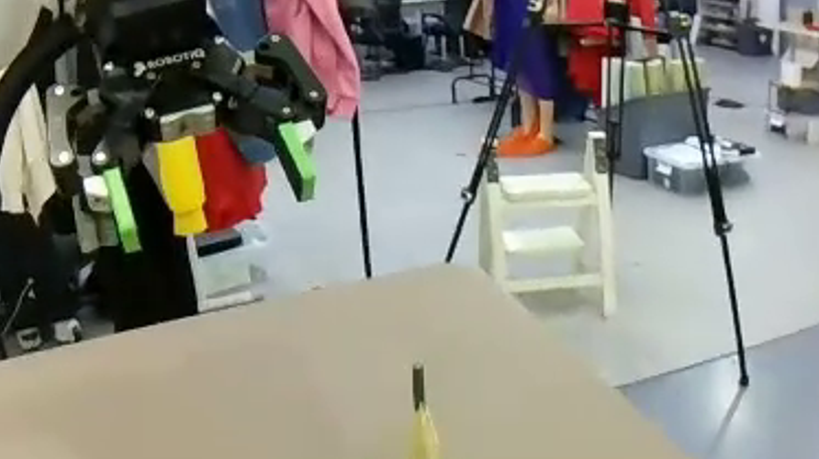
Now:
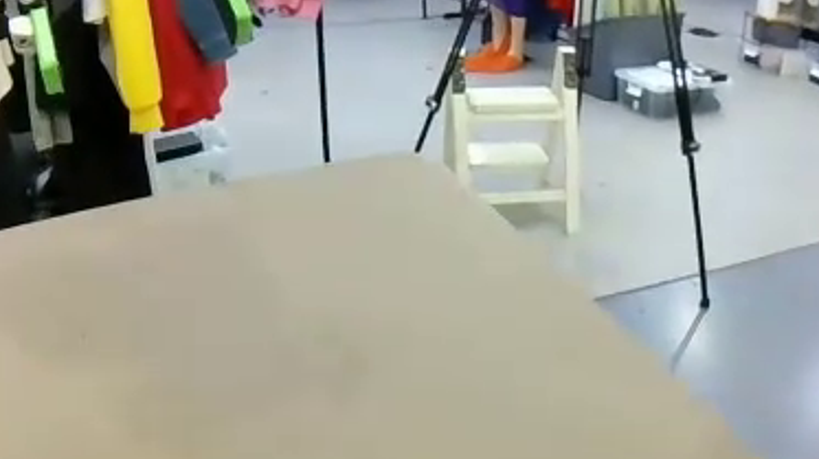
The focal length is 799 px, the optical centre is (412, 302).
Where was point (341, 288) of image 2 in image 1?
[395, 406]
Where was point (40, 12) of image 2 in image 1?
[113, 172]
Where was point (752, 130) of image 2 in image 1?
[781, 201]
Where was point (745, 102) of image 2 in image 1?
[773, 172]
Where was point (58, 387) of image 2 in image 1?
out of view
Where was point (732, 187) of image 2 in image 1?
[765, 261]
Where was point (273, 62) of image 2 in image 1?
hidden
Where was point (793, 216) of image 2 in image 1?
out of view
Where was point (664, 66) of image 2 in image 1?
[692, 143]
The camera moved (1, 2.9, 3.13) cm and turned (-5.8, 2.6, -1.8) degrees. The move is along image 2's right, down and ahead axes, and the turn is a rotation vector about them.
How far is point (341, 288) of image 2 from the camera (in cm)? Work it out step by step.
Match in image 1: (395, 406)
Lens distortion: small
With the camera's turn undone = (395, 406) rotated by (5.8, -2.6, 1.8) degrees = (357, 324)
Disparity in y = 324 − 288 = 36 px
Pixels from centre = 324 − 302 = 22 px
Depth = (focal length × move down − pixels from centre × move ahead) ÷ disparity = (799 × 2.9 − 22 × 3.13) ÷ 36 = (2317.1 − 68.86) ÷ 36 = 2248.24 ÷ 36 = 62.5 cm
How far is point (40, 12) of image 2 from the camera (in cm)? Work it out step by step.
Match in image 1: (113, 172)
Lens distortion: too large to triangulate
Estimated depth ≈ 33.4 cm
